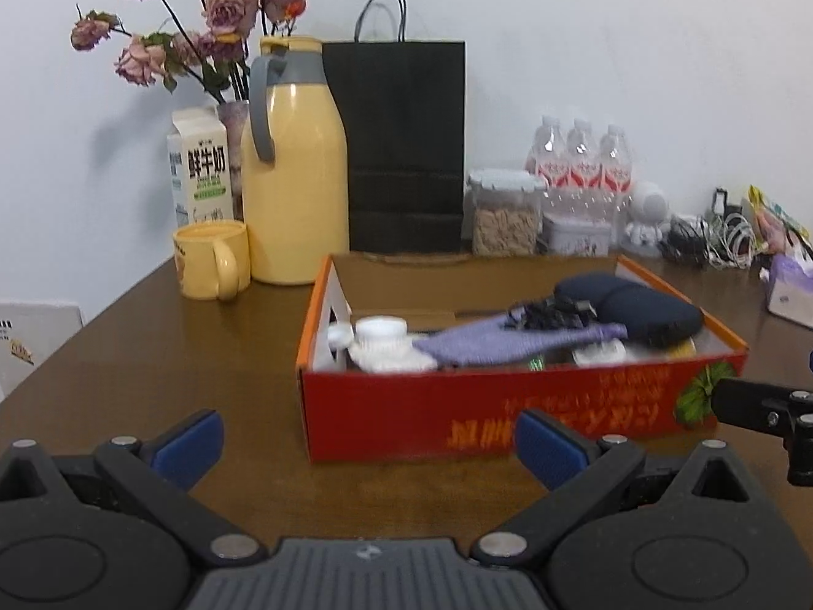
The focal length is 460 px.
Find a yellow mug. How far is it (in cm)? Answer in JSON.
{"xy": [211, 250], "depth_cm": 51.0}
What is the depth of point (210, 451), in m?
0.128
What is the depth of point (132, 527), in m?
0.058
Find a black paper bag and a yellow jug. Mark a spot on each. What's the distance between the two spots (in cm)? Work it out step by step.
Black paper bag: at (398, 95), depth ≈ 62.7 cm
Yellow jug: at (293, 172), depth ≈ 53.3 cm
Offset in the image plane ≈ 20.0 cm
Depth offset = 62.7 − 53.3 = 9.4 cm
Straight-line distance = √(offset in the image plane² + depth offset²) = √(20.0² + 9.4²) = 22.1 cm
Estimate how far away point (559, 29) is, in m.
0.658
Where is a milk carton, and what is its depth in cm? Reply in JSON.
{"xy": [197, 142], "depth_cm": 59.6}
